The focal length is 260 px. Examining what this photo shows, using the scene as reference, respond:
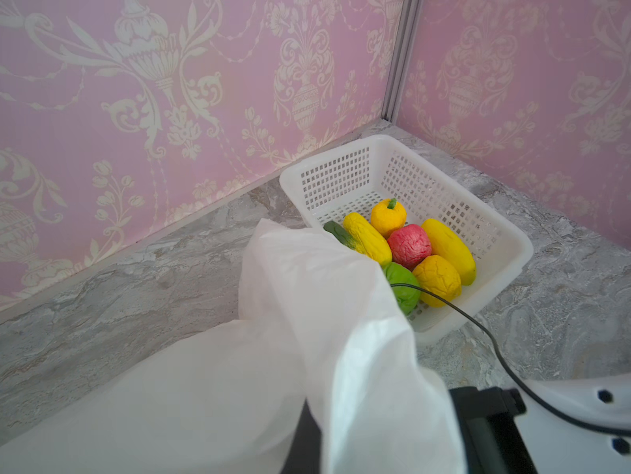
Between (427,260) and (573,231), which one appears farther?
(573,231)

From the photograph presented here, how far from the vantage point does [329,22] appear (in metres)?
0.542

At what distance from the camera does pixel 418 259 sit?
431mm

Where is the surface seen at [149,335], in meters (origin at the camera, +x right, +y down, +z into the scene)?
(-0.245, 0.136, 0.410)

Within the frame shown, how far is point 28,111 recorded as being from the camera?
34.7 centimetres

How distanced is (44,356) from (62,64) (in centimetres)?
36.6

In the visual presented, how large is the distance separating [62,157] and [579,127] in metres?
0.918

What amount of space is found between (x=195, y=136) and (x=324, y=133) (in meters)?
0.339

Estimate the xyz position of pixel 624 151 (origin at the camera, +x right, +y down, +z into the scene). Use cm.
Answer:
(60.0, -15.5, 48.3)

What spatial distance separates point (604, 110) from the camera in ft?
1.569

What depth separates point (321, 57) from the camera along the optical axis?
573 mm

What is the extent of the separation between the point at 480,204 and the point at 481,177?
0.266 m

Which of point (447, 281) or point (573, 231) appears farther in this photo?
point (573, 231)

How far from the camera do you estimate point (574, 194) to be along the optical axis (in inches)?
22.55

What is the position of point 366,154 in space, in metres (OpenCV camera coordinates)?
(0.106, -0.158, 0.538)

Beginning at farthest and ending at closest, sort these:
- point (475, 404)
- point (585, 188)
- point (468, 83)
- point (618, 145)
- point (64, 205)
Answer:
1. point (468, 83)
2. point (585, 188)
3. point (618, 145)
4. point (64, 205)
5. point (475, 404)

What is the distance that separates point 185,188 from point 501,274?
0.559 metres

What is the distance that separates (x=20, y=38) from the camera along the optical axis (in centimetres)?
31.0

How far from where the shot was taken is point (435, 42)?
65.7cm

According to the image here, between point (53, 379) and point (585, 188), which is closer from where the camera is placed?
point (53, 379)

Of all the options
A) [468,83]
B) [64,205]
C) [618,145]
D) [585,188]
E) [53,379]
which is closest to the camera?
[53,379]

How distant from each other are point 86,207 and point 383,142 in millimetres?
538

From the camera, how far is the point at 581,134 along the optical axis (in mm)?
519
